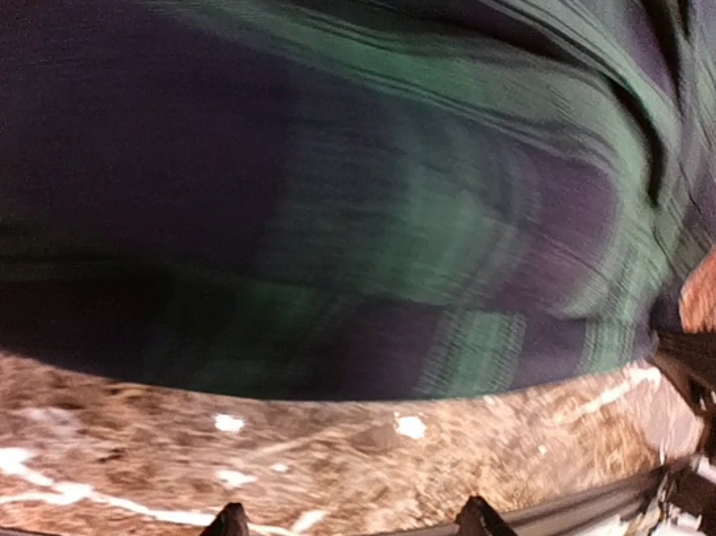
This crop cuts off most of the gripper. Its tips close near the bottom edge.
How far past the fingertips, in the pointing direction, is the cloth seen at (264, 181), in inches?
Close to 1.5 in.
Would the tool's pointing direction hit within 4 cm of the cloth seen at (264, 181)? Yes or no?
No.
